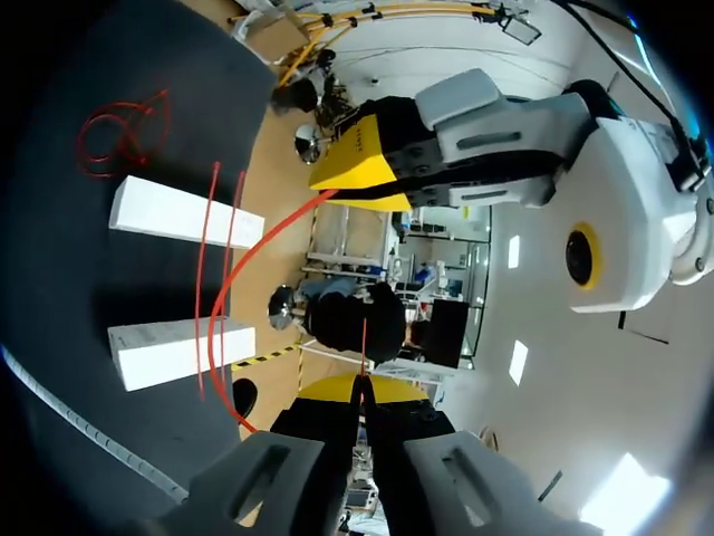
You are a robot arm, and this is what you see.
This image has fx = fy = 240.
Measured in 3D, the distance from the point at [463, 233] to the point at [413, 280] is 2.7 m.
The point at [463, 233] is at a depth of 5.3 m.
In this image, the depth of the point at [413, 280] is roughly 3.5 m.
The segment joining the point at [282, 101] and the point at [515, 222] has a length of 4.4 m.
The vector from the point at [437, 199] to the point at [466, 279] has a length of 5.8 m.
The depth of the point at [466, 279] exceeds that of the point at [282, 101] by 4.0 m.
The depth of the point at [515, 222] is 3.8 m.
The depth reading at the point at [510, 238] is 4.2 m.
